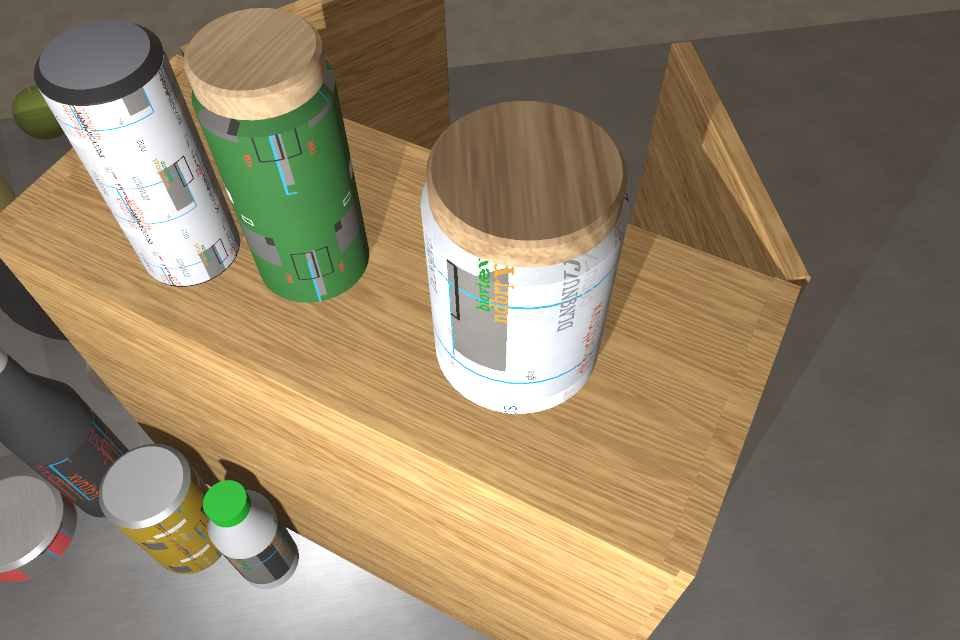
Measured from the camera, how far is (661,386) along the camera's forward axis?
1.296 feet

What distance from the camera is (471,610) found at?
590 millimetres

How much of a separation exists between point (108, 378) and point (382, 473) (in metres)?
0.259

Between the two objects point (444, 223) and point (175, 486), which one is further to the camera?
point (175, 486)

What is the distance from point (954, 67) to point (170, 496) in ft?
3.394

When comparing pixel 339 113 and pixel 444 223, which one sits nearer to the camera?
pixel 444 223

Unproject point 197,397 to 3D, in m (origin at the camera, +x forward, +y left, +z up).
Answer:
(0.495, 0.176, -0.048)

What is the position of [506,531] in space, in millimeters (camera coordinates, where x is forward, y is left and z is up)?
(407, -14, -108)

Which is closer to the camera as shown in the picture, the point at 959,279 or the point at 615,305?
the point at 615,305

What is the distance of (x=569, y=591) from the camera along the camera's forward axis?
435 mm

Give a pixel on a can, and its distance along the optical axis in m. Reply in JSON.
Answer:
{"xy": [140, 147], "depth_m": 0.346}

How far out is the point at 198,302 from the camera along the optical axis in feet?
1.396

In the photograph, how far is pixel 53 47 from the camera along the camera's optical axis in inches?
13.17

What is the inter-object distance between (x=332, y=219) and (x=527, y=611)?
290 millimetres

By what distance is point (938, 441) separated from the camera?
28.62 inches

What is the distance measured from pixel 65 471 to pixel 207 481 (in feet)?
0.391

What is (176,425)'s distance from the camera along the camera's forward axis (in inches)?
23.00

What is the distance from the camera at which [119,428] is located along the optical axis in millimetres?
741
